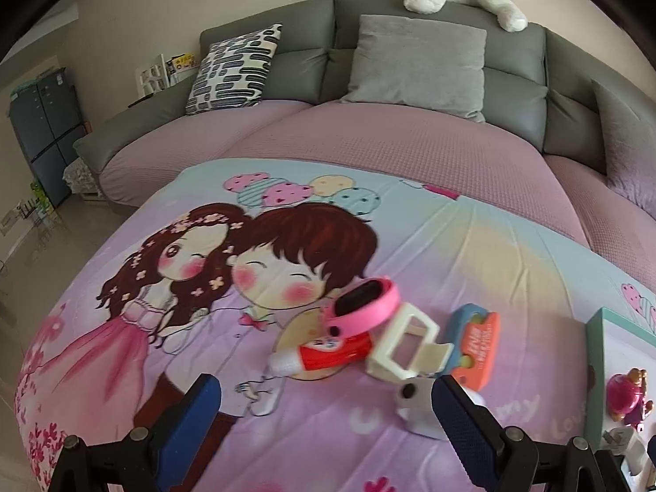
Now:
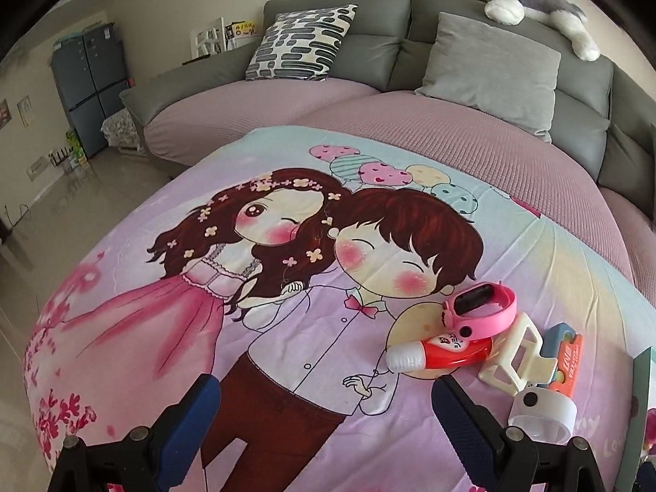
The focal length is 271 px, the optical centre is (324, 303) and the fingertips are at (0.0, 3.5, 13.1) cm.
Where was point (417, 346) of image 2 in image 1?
[293, 351]
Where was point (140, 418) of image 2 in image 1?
[97, 435]
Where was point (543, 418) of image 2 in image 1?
[424, 409]
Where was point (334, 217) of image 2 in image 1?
[235, 245]
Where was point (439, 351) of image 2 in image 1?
[313, 353]
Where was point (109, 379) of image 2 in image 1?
[74, 407]
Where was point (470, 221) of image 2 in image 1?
[366, 220]
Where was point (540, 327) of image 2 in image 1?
[442, 312]
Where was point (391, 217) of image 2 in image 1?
[284, 234]
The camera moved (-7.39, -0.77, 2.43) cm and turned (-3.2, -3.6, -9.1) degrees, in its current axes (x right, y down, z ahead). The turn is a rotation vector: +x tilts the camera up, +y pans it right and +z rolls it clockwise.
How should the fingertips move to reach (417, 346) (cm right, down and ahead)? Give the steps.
Same point in image 1: (293, 351)
Lens distortion: small
Without the rotation = (293, 351) rotated by (3.2, 3.6, 9.1) degrees = (304, 331)
Disparity in x = 304 - 417 = -113 px
Pixels from centre = 304 - 324 = -20 px
Depth = (focal length * move right - pixels from centre * move ahead) / disparity = (271 * (-7.39) - (-20) * 2.43) / (-113) = (-2002.69 - (-48.6)) / (-113) = -1954.09 / (-113) = 17.3 cm
Right of the camera ≈ 6.2 cm
Down from the camera ≈ 2.9 cm
From the fingertips = (right, down, depth) - fingertips = (6.2, 2.9, 17.3) - (0.0, 3.5, 13.1) = (6.2, -0.6, 4.2) cm
Between the fingers? no
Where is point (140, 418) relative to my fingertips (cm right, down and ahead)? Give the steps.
Same point in image 1: (97, 435)
Lens distortion: too large to triangulate
Estimated depth ≈ 14.8 cm
Right of the camera ≈ -13.1 cm
Down from the camera ≈ 8.3 cm
From the fingertips = (right, down, depth) - fingertips = (-13.1, 8.3, 14.8) - (0.0, 3.5, 13.1) = (-13.1, 4.8, 1.7) cm
Between the fingers? no
